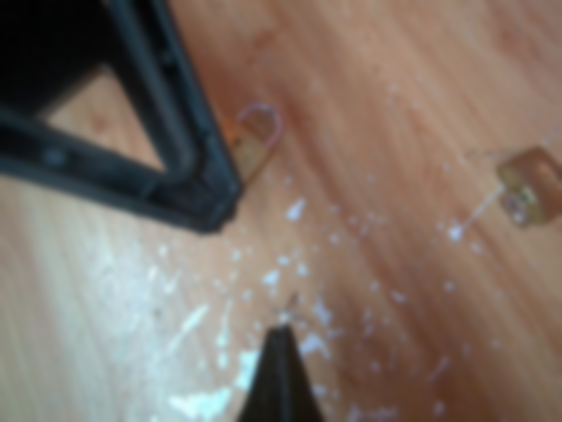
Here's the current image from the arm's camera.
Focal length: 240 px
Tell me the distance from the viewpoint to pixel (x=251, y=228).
18.7 centimetres
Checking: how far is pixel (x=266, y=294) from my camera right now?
17.7 centimetres
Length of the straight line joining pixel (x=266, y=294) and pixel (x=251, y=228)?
4.8 centimetres
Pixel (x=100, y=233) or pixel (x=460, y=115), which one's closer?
pixel (x=100, y=233)
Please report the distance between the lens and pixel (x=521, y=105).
25.3 centimetres
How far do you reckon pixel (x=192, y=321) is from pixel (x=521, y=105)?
37.6 centimetres
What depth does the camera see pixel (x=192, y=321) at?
16.7 centimetres
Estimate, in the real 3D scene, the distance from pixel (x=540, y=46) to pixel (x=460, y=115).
16.0 centimetres
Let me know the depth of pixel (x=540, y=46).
27.9 centimetres
